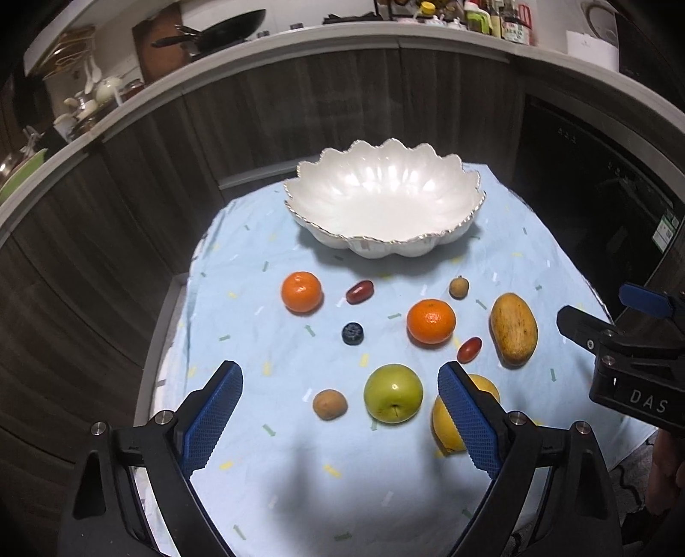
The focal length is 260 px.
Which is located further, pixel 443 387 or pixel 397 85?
pixel 397 85

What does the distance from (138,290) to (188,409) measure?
95.6 cm

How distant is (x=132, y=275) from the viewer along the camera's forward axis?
0.717m

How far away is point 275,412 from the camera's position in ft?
0.721

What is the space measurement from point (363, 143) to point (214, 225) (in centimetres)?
30.7

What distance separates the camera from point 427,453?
0.586 feet

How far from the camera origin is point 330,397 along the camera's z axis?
0.675 ft

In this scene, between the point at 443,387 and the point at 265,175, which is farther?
the point at 265,175

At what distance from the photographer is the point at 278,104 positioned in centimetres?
55.4

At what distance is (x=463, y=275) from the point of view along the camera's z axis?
0.963 feet

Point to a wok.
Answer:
[223,30]

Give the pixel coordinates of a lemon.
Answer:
(445, 421)

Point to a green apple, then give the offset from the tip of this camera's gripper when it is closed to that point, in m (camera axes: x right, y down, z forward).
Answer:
(393, 399), offset (0.040, 0.045, 0.049)

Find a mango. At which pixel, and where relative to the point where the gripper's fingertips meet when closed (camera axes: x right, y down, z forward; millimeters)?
(513,327), offset (166, 0, 78)

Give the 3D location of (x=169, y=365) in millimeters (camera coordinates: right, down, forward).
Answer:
(-205, 89, 260)

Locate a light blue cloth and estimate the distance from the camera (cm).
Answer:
(256, 342), 27.1 cm

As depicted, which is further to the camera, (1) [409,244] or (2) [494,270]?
(2) [494,270]

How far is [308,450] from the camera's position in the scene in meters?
0.195

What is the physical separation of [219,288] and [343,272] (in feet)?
0.545

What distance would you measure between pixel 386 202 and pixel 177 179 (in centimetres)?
67.9

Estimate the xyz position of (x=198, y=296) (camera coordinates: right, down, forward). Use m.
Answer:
(-0.190, 0.006, 0.320)

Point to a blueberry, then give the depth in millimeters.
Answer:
[352, 333], 253 millimeters

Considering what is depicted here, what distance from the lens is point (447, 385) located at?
9.7cm
